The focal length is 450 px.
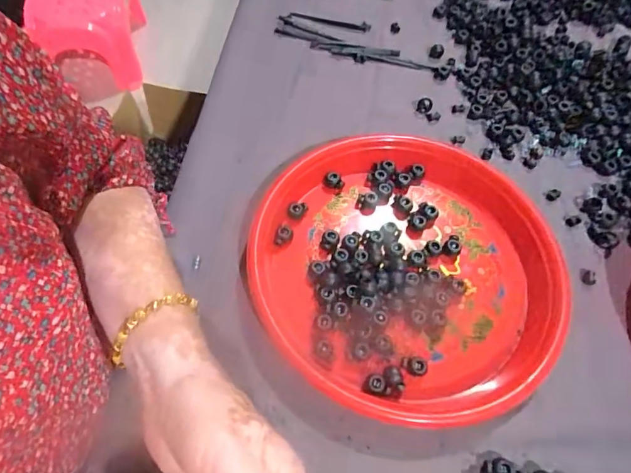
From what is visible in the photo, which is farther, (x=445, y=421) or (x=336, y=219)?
(x=336, y=219)

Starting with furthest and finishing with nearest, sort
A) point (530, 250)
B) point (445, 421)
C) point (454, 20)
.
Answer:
point (454, 20), point (530, 250), point (445, 421)

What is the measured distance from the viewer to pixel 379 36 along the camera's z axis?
55.4 centimetres

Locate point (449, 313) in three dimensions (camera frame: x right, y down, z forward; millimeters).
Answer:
(109, 63, 376)

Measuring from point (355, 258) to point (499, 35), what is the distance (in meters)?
0.350

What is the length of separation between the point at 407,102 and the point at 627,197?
0.237m

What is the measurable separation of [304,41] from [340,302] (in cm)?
34.3

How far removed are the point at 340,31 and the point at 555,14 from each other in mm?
282

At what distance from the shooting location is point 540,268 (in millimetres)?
395

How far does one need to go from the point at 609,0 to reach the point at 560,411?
21.25 inches

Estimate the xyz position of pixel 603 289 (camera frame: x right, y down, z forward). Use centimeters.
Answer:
(24.9, 4.6, 41.0)

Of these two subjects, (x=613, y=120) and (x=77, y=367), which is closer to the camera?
(x=77, y=367)

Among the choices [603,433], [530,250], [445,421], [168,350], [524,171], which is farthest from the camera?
[524,171]

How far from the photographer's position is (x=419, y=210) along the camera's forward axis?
422 millimetres

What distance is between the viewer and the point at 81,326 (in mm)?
254

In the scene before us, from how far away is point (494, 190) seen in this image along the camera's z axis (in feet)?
1.383

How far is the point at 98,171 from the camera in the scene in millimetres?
291

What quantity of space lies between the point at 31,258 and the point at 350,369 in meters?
0.236

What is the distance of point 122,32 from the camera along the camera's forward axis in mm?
1105

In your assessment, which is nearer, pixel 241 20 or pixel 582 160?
pixel 582 160

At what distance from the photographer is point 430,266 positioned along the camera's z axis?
0.394 meters

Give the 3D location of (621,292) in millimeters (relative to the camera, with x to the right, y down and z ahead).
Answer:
(264, 48, 410)

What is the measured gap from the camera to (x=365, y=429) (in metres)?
0.335
